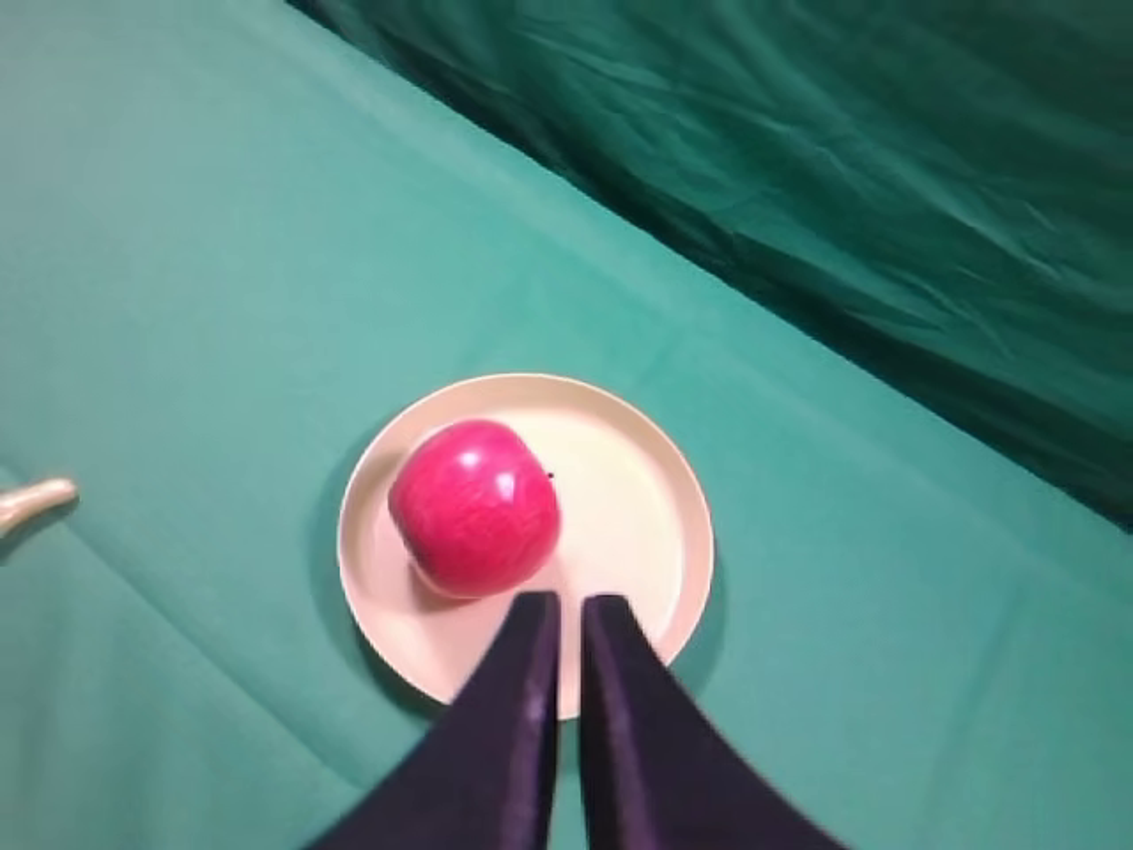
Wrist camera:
Of the plate at pixel 634,540 and the apple at pixel 473,503, the more remote from the camera is the plate.
To fit around the apple at pixel 473,503, the fingers should spread 6.6 cm.
